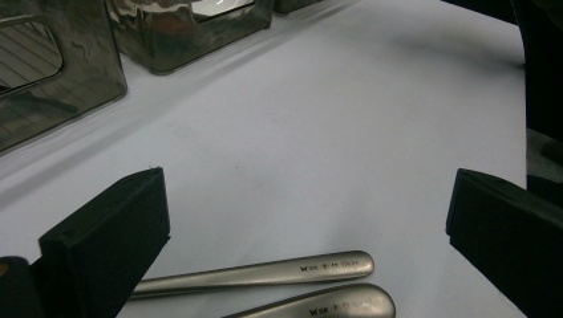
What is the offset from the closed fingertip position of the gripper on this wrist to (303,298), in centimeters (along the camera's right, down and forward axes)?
(0.0, 5.3, 1.0)

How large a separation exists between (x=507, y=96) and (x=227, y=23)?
28.9 cm

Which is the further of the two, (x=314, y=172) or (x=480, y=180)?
(x=314, y=172)

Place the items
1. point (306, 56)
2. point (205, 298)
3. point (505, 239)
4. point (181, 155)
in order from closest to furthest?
point (505, 239) → point (205, 298) → point (181, 155) → point (306, 56)

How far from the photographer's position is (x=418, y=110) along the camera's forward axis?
0.249 meters

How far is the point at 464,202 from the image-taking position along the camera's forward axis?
0.078 meters

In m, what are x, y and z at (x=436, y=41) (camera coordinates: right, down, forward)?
(0.195, -0.148, 0.360)

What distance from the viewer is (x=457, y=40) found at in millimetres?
373

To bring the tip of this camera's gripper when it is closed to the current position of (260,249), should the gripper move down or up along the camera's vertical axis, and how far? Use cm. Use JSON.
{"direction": "down", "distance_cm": 3.7}

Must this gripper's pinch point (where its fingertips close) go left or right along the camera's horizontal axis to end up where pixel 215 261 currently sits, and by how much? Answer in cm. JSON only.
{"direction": "left", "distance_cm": 4.0}

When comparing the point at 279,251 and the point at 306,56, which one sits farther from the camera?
the point at 306,56

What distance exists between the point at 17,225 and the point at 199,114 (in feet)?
0.369

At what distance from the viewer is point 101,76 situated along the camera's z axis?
0.176m

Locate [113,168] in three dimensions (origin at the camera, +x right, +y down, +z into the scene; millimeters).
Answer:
(-93, 6, 159)

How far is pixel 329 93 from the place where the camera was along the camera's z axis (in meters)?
0.244

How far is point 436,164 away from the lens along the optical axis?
0.675 feet

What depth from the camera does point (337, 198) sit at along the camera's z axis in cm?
17.1

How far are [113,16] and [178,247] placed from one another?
0.176 meters

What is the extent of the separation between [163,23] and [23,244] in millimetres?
153

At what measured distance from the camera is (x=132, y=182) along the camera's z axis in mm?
78

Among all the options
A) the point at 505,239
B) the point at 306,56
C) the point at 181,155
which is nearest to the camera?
the point at 505,239

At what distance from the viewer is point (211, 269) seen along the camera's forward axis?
0.132m

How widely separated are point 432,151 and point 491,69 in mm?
201

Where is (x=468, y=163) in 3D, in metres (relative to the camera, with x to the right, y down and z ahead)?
(0.138, 0.003, 0.213)

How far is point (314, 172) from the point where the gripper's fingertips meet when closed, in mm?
69

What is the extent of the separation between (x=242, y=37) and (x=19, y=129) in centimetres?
19.1

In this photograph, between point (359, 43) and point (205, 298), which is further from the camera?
point (359, 43)
